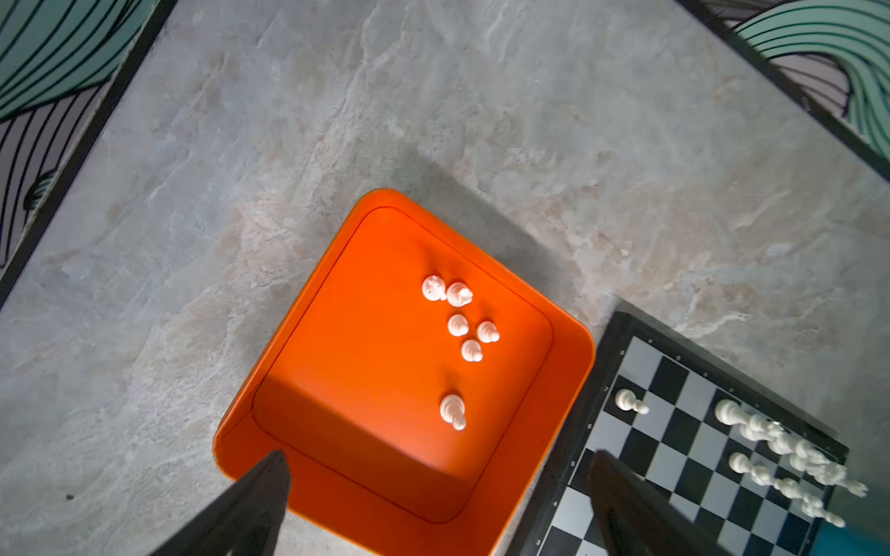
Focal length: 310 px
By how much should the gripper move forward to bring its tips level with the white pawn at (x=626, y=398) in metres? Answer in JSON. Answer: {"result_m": 0.127}
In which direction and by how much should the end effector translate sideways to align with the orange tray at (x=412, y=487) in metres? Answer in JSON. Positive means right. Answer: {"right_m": -0.019}
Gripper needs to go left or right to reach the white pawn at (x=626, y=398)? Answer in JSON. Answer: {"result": "right"}
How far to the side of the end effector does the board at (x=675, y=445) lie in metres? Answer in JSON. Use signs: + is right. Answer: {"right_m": 0.209}
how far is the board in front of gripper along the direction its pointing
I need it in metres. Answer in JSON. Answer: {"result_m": 0.122}
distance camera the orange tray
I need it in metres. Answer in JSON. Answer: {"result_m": 0.249}
